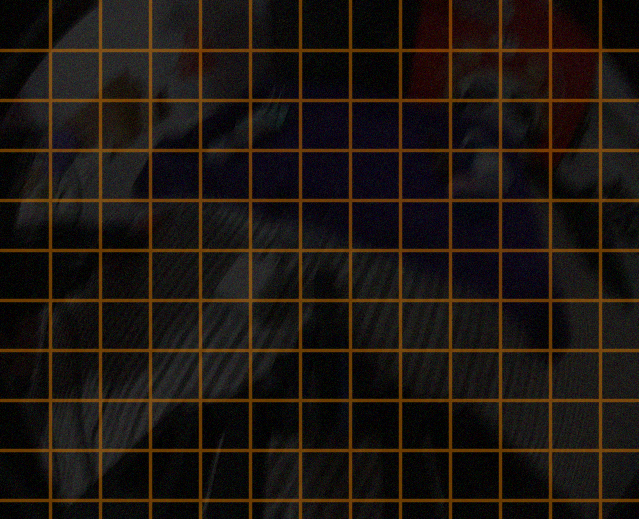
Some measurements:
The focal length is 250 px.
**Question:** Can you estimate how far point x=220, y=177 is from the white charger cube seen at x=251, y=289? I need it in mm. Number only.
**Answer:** 95

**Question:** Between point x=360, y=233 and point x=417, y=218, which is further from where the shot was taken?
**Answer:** point x=360, y=233

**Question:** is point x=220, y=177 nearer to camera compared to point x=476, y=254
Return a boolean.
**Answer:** false

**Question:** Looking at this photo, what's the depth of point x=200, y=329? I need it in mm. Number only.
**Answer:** 129

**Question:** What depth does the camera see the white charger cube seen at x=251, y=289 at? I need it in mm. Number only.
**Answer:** 117

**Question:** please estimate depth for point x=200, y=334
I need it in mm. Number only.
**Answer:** 127

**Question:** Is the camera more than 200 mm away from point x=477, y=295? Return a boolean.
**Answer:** false

